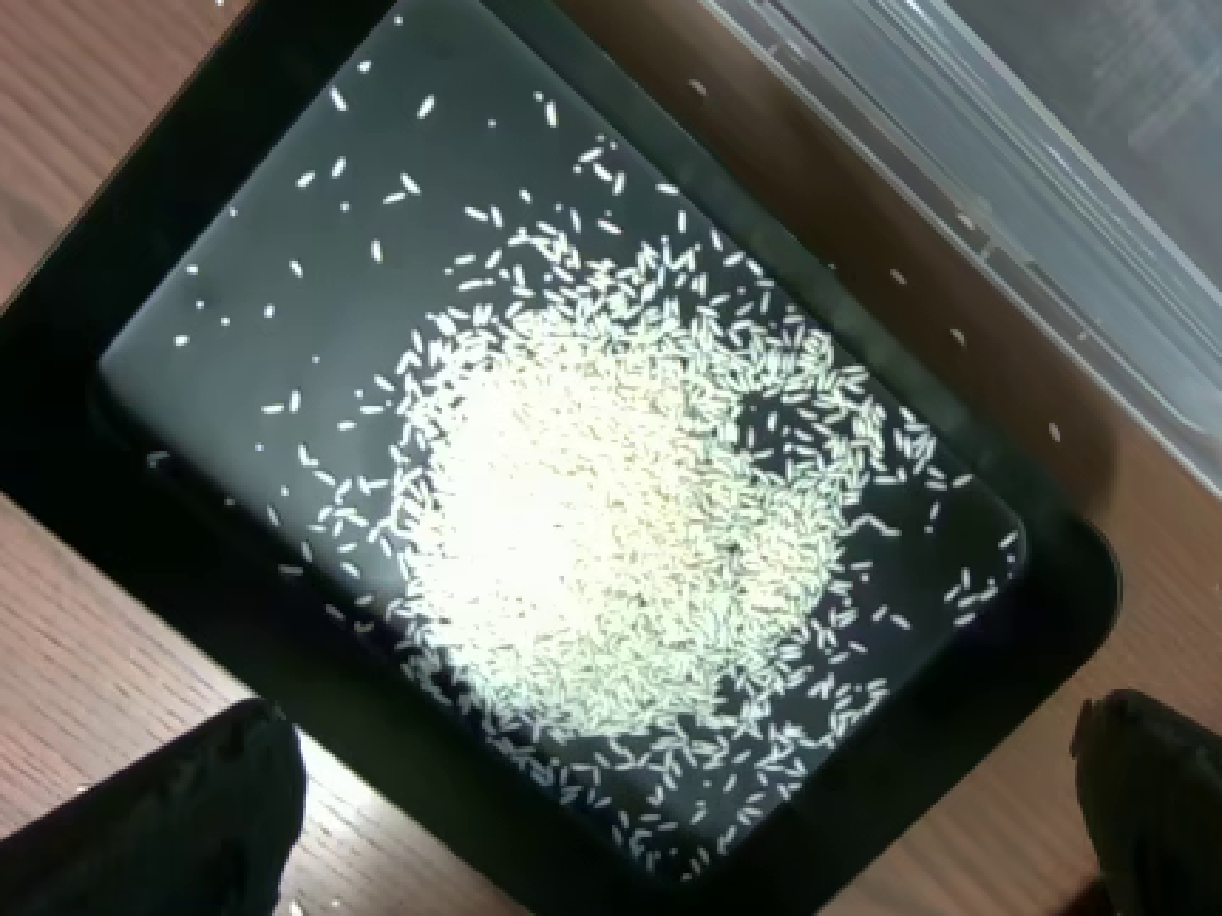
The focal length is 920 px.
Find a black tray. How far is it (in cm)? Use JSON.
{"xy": [55, 443], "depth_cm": 25.9}
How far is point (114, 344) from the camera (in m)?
0.267
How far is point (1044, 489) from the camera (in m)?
0.263
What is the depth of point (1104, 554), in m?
0.245
